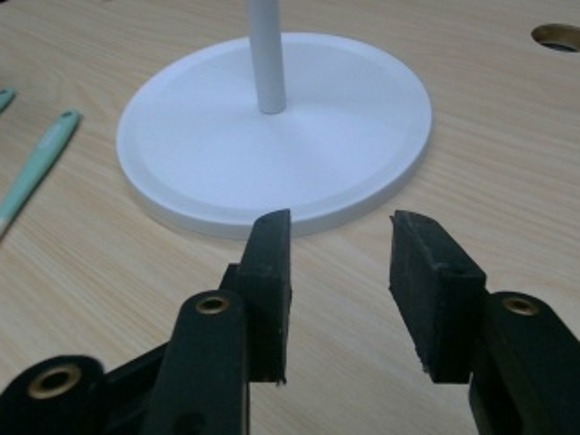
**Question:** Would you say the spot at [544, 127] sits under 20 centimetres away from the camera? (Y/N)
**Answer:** N

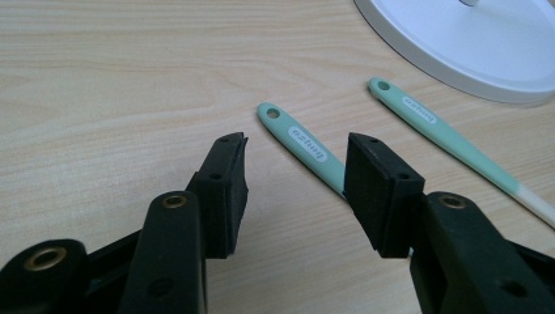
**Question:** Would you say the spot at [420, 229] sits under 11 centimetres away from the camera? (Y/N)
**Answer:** Y

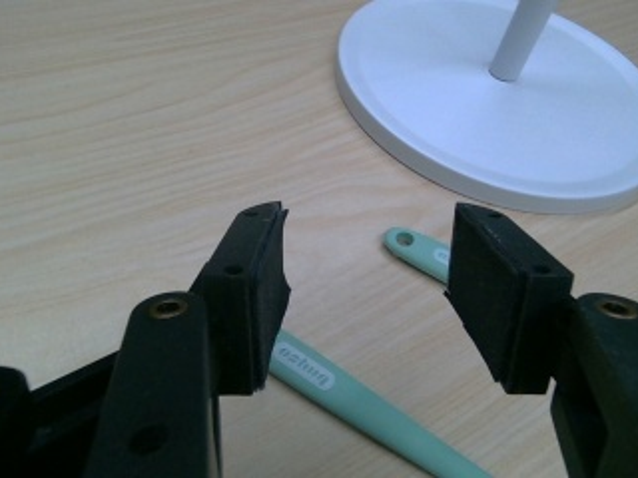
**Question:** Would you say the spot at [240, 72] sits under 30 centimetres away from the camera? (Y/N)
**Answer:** Y

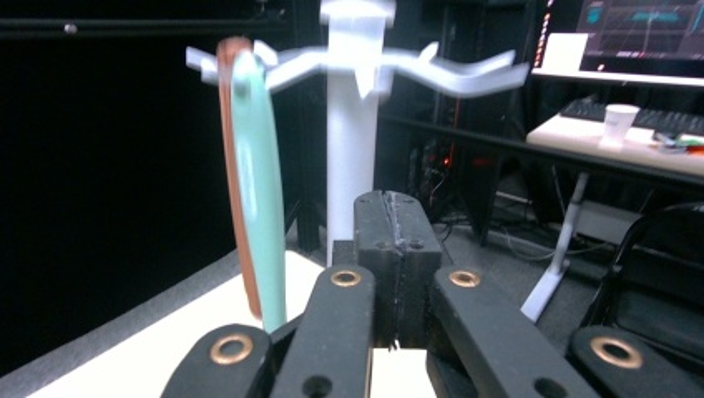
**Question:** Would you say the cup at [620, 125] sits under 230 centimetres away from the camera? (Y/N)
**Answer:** Y

